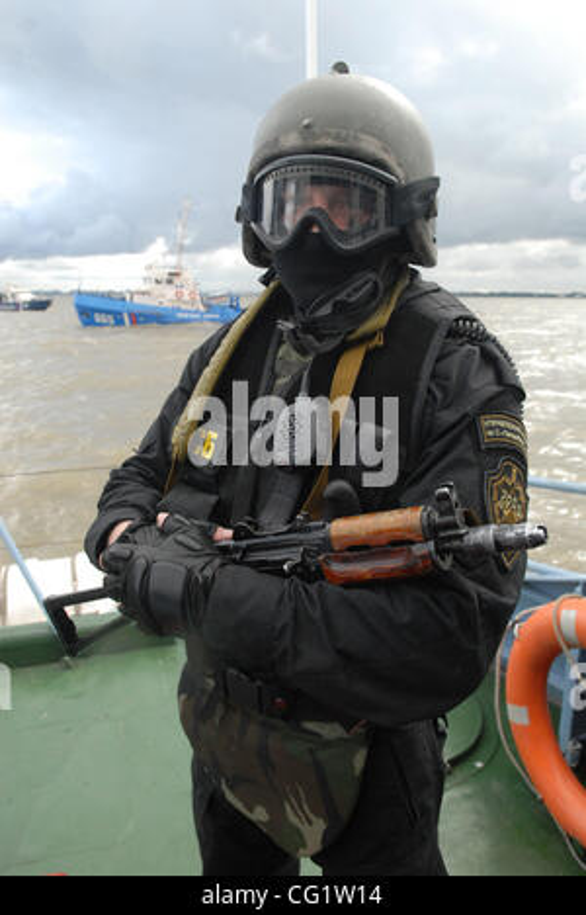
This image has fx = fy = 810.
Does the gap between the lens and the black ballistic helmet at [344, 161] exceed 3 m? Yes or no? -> No.
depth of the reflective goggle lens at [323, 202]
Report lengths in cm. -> That's 117.9 cm.
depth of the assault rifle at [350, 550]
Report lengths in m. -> That's 1.066 m.
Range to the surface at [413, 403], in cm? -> Looks like 109.5 cm.
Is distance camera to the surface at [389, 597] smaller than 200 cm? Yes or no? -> Yes.
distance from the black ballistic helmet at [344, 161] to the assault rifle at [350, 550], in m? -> approx 0.564 m
